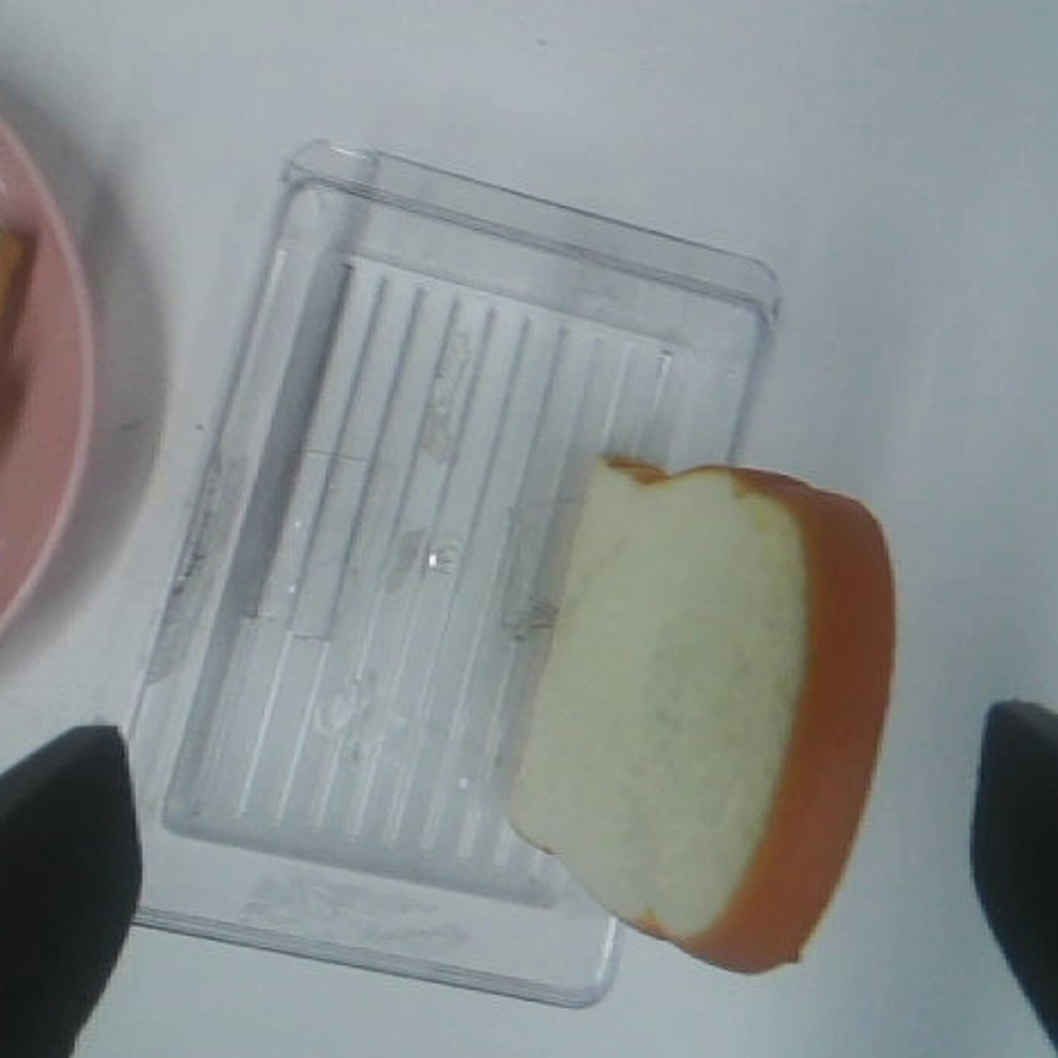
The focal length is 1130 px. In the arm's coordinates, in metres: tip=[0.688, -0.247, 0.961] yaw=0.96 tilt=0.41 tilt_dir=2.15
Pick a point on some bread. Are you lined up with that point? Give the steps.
Bread: pixel (699, 753)
Going straight down, the gripper lands at: (413, 619)
Offset right in the picture ≈ 0.051 m
Offset up in the picture ≈ -0.019 m
Picture right, in the arm's axes = (cos(yaw), sin(yaw)) = (cos(0.96), sin(0.96)) = (0.574, 0.819)
Picture up, in the arm's axes = (-sin(yaw), cos(yaw)) = (-0.819, 0.574)
Move = offset right × picture right + offset up × picture up = 0.051 × (0.574, 0.819) + (-0.019) × (-0.819, 0.574) = (0.045, 0.031) m
New position = tip + move = (0.688, -0.247) + (0.045, 0.031) = (0.733, -0.216) m
Length of the move = √(0.045² + 0.031²) = 0.055 m
Lined up (within 0.02 m)? 0.055 ≥ 0.02, so no
